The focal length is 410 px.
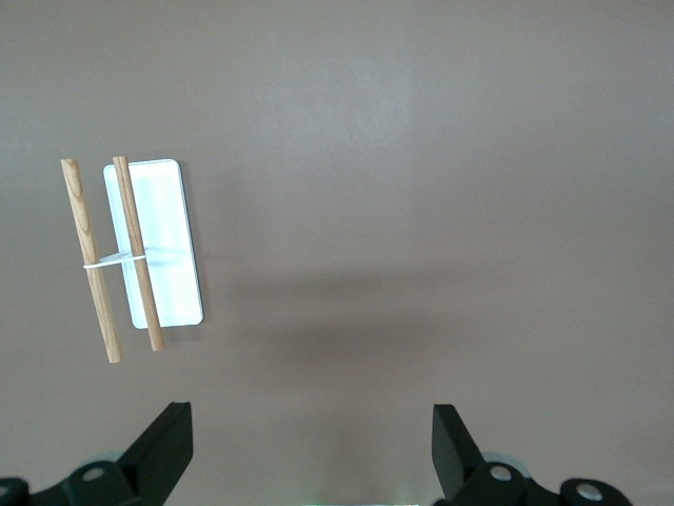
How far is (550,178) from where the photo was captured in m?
0.56

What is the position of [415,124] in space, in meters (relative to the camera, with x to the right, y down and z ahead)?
(0.101, -0.178, 0.548)

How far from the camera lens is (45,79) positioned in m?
0.55

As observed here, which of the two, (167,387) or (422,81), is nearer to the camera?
(422,81)

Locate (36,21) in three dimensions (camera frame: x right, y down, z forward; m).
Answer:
(-0.401, -0.311, 0.536)

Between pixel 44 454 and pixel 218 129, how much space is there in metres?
0.60

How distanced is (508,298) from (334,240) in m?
0.27

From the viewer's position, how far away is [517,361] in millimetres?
609

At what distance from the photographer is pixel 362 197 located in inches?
22.40

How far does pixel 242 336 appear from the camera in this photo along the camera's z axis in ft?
2.01

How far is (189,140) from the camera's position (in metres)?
0.56

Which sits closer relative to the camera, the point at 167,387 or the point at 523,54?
the point at 523,54

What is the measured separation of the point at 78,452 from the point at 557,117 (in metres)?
0.89

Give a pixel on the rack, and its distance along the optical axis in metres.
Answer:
(142,254), 0.490 metres

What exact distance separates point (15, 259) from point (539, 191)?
76.4 centimetres

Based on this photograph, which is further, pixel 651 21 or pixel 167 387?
pixel 167 387

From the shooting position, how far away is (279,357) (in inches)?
24.34

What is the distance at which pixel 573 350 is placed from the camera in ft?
1.98
